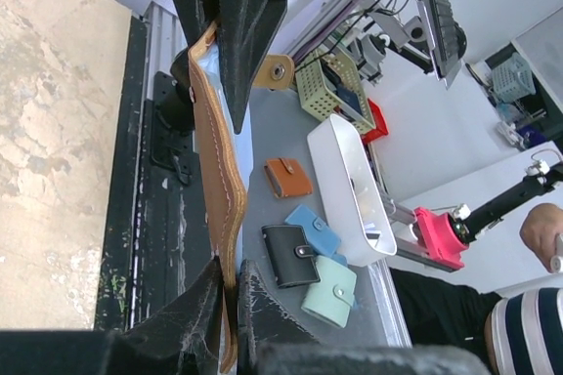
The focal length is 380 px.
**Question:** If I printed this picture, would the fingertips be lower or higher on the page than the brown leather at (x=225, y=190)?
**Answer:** The fingertips are lower in the picture.

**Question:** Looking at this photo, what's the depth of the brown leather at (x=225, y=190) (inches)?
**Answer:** About 4.9 in from the camera.

